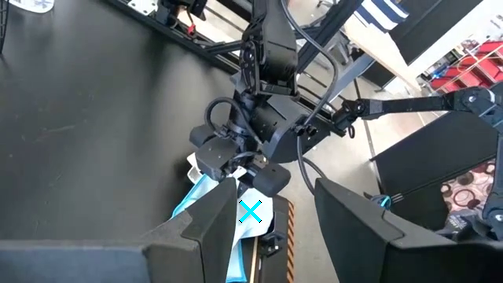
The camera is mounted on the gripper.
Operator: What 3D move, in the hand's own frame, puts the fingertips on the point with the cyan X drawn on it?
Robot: left by 2 centimeters, down by 20 centimeters and forward by 27 centimeters
